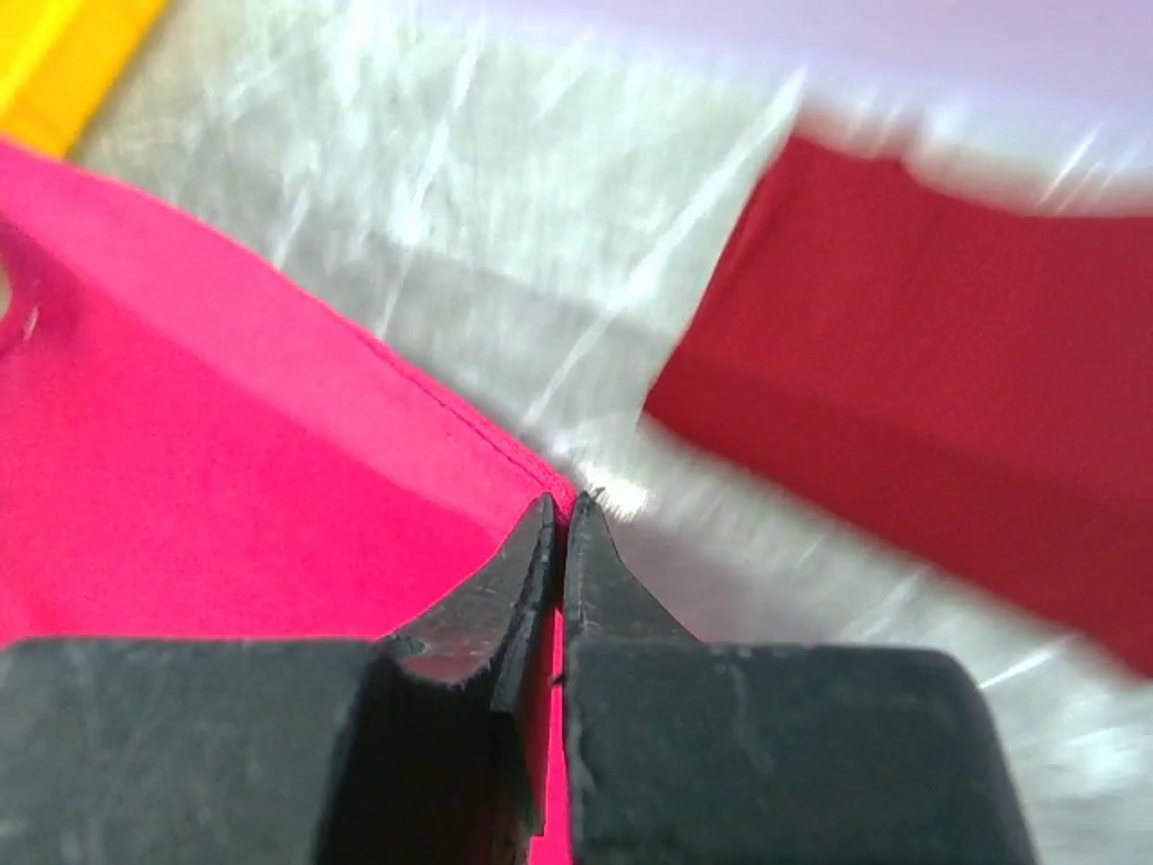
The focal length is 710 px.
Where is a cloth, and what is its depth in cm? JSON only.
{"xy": [926, 359], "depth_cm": 36.4}
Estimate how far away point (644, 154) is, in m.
0.47
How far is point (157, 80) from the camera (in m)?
0.62
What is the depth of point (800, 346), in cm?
38.1
